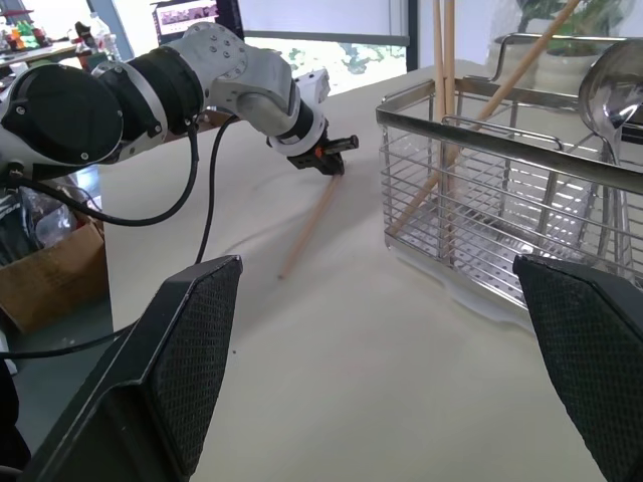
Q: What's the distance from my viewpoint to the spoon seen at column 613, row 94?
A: Roughly 0.223 m.
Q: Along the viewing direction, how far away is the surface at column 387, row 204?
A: Roughly 0.361 m.
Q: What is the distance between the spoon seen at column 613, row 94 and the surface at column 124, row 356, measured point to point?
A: Roughly 0.276 m.
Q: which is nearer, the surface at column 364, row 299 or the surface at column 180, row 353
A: The surface at column 180, row 353.
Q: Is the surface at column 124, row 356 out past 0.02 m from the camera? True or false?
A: True.
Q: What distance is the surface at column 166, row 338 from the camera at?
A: Roughly 0.063 m.
